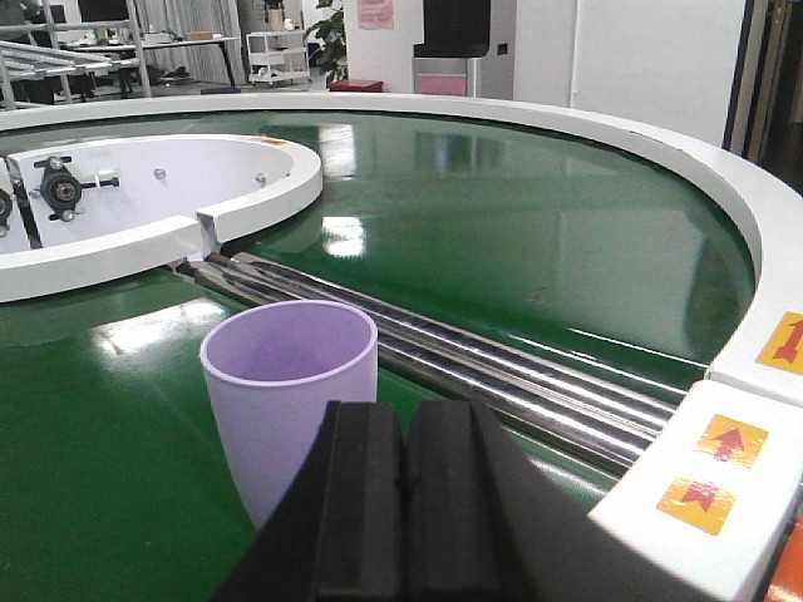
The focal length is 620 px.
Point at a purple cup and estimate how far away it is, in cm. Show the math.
Position in the image: (281, 414)
Opposite edges: (218, 429), (377, 384)
Size in the image = √((377 − 218)² + (429 − 384)²) = 165 px
Actual size ≈ 6.9 cm
Depth = focal length × actual size / size in the image = 620 × 6.9 / 165 = 25.9 cm
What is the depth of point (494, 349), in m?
0.456
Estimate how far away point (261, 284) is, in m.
0.580
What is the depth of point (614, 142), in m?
1.009
